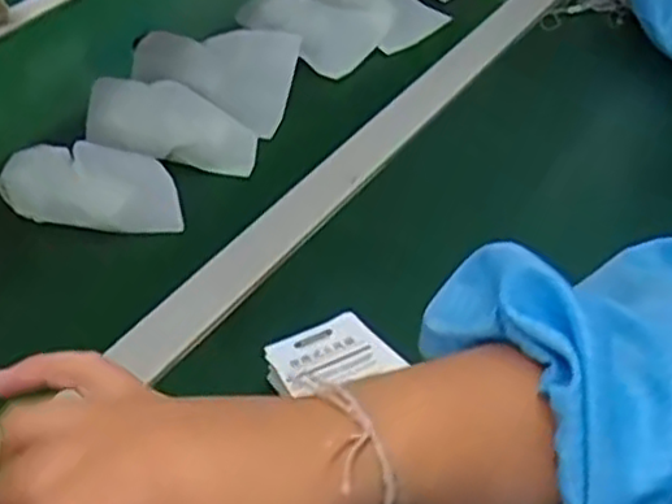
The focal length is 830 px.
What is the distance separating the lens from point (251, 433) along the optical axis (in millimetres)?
269

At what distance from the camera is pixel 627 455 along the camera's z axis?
0.933 ft

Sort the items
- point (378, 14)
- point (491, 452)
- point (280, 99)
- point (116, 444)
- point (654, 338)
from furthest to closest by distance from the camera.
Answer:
point (378, 14)
point (280, 99)
point (654, 338)
point (491, 452)
point (116, 444)

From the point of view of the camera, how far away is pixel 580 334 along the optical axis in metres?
0.29

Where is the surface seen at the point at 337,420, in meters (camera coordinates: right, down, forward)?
(0.000, 0.056, 0.279)

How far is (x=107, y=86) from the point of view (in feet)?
2.16

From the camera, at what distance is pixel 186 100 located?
668 mm

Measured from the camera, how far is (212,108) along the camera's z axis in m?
0.67

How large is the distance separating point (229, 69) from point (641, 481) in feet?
1.62

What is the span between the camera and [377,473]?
0.902 ft

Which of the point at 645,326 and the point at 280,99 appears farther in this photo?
the point at 280,99

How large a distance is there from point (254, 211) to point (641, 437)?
386 mm

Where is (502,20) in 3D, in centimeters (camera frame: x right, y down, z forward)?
(19.6, -27.4, 98.9)

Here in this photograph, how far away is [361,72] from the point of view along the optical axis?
2.487 feet

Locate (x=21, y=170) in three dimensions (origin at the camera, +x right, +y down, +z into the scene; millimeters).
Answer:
(-229, -59, 602)

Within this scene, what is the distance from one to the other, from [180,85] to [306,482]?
0.48 meters

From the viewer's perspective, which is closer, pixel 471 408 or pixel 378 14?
pixel 471 408

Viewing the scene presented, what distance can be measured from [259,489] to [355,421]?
0.04 m

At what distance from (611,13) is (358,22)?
24.4cm

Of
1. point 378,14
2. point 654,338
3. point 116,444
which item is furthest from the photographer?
point 378,14

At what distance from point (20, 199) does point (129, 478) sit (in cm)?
40.6

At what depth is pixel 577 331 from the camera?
28.9cm

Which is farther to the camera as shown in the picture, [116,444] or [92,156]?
[92,156]
